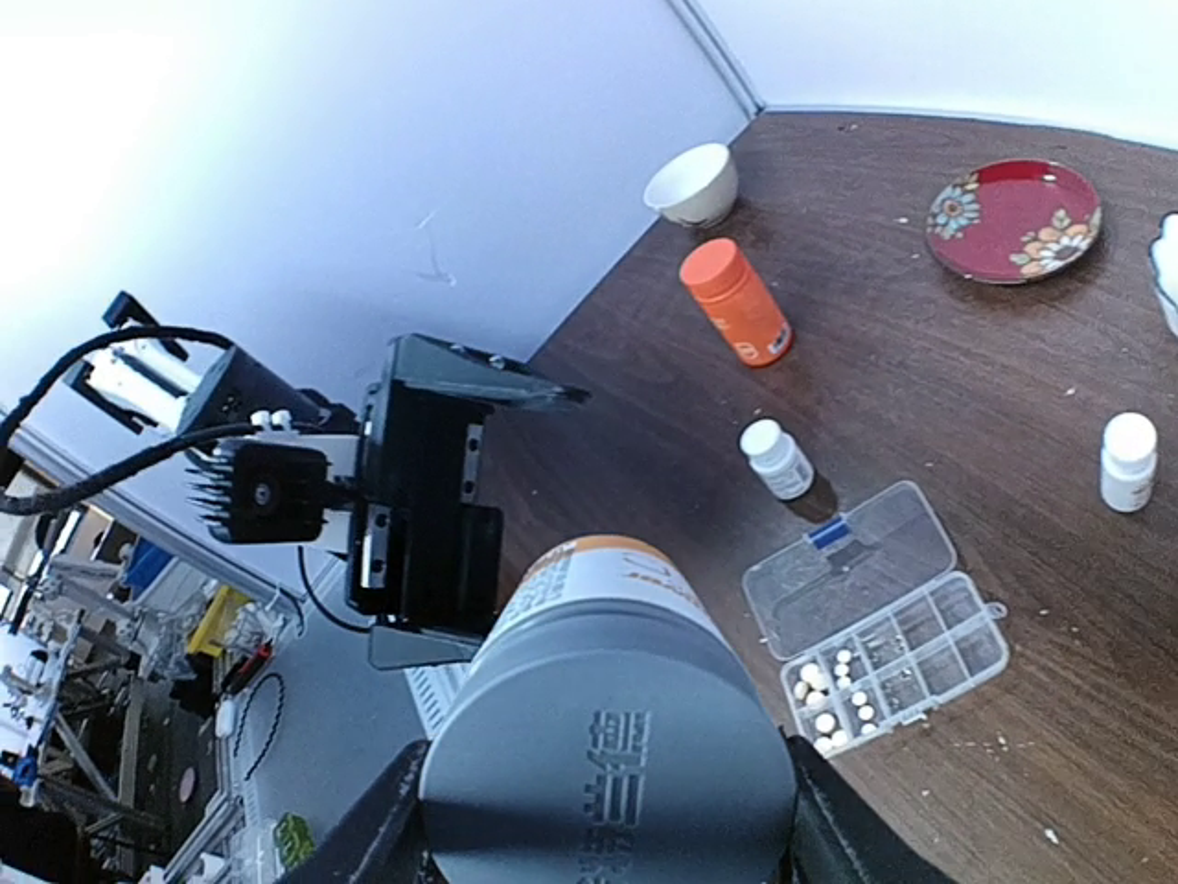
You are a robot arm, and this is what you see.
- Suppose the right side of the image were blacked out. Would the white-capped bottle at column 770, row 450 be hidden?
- Yes
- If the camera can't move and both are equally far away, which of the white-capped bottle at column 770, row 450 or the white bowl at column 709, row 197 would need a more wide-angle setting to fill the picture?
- The white bowl
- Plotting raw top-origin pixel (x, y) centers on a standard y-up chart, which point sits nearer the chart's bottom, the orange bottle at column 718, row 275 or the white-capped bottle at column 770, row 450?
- The orange bottle
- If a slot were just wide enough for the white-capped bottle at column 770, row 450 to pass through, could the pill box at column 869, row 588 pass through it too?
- No
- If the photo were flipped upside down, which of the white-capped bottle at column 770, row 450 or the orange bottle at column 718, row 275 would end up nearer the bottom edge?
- The orange bottle
